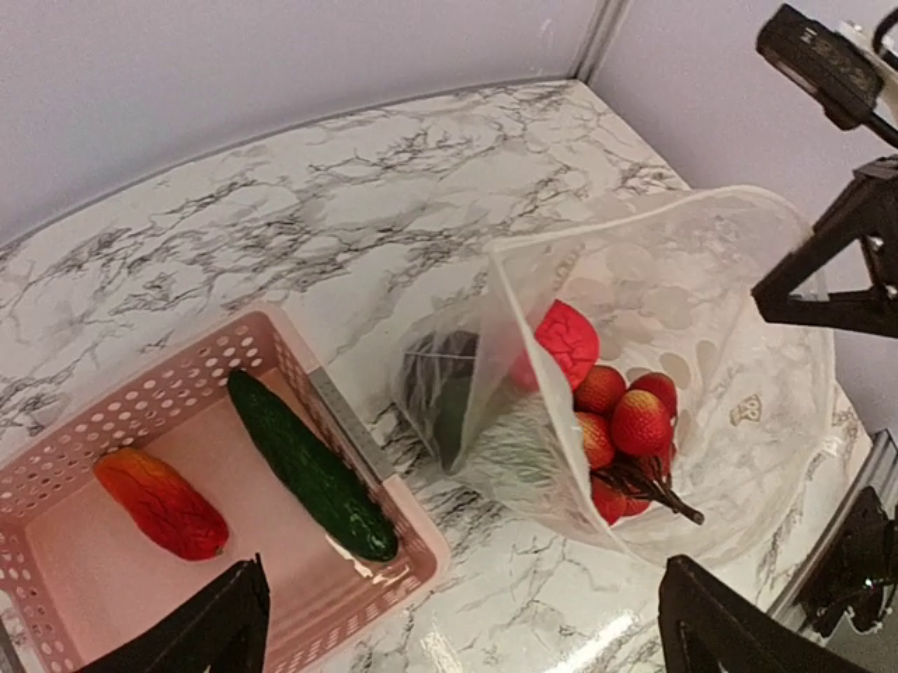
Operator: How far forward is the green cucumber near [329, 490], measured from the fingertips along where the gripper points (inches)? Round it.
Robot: 6 inches
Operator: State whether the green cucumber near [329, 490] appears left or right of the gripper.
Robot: left
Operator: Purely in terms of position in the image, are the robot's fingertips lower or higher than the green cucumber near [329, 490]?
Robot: lower
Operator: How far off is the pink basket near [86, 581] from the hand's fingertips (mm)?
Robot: 343 millimeters
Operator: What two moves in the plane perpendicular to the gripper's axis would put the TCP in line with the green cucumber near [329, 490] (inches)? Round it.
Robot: 3 inches to the left, then 5 inches down
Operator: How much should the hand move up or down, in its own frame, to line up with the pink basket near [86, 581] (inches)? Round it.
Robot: 7 inches down
